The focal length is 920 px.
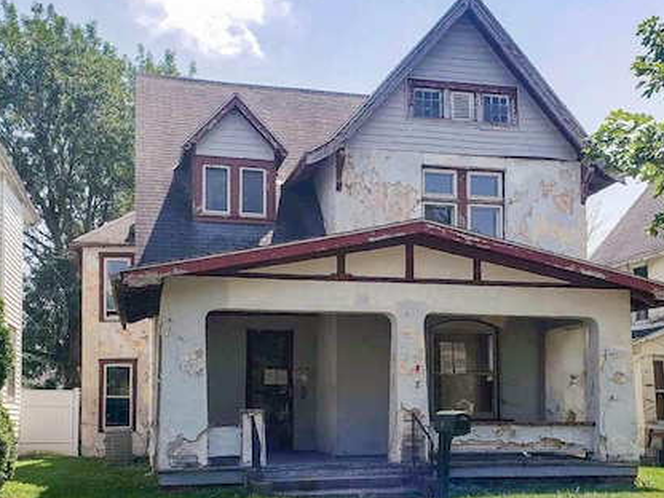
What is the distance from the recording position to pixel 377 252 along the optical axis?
1416cm

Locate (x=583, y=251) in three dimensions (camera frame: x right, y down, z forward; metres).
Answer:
(4.90, 0.04, 17.65)

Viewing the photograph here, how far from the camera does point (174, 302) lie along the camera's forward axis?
529 inches

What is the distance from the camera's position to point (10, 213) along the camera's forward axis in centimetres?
2236

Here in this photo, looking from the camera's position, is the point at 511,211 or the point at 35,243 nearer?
the point at 511,211

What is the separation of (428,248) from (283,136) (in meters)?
6.51

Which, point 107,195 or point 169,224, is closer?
point 169,224

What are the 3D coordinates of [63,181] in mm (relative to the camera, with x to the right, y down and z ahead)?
(-11175, -2808, 39487)

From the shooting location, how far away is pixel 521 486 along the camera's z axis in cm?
1355

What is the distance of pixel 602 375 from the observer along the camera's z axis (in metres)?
14.4

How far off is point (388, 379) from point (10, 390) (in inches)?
389

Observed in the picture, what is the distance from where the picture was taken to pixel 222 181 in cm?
1762

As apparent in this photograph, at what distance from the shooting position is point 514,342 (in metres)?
17.5

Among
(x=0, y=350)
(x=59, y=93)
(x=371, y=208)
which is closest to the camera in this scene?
(x=0, y=350)

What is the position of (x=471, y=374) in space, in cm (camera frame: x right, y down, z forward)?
(265, 238, 1724)

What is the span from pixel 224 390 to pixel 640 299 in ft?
26.1

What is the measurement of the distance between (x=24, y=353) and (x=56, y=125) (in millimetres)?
9479

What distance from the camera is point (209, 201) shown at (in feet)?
57.6

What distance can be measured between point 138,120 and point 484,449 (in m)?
10.3

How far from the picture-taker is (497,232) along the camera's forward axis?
57.2ft

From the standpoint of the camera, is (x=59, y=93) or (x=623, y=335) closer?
(x=623, y=335)

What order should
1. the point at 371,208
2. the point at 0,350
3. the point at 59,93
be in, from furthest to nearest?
the point at 59,93 > the point at 371,208 > the point at 0,350

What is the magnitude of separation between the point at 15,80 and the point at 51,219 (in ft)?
19.2
